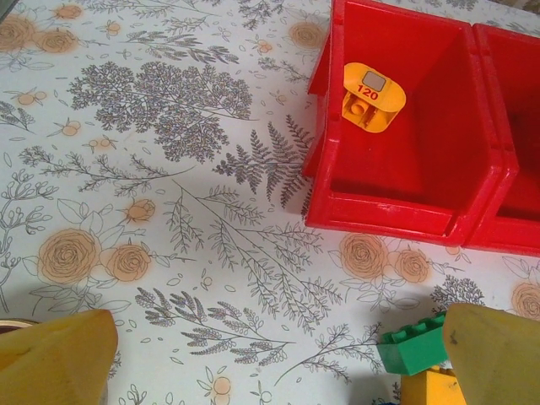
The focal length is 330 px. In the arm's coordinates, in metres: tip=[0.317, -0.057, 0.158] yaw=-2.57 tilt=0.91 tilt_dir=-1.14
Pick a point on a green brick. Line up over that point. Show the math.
Green brick: at (413, 344)
Going straight down, the gripper lands at: (240, 345)
Offset right in the picture ≈ 0.107 m
Offset up in the picture ≈ -0.001 m
Picture right, in the arm's axes = (cos(yaw), sin(yaw)) = (cos(-2.57), sin(-2.57)) = (-0.841, -0.541)
Picture up, in the arm's axes = (-sin(yaw), cos(yaw)) = (0.541, -0.841)
Move = offset right × picture right + offset up × picture up = 0.107 × (-0.841, -0.541) + (-0.001) × (0.541, -0.841) = (-0.091, -0.057) m
Goal = tip + move = (0.317, -0.057) + (-0.091, -0.057) = (0.226, -0.114) m
Distance to move = √((-0.091)² + (-0.057)²) = 0.107 m
Lined up already (within 0.02 m)? 0.107 ≥ 0.02, so no
